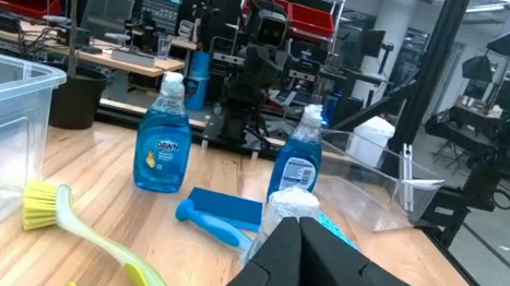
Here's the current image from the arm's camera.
remaining gripper advance to the yellow-green brush at (48,211) - 9 inches
the yellow-green brush at (48,211) left or right of hand - left
the bottle at (162,150) L-R distance from jaws - 6 inches left
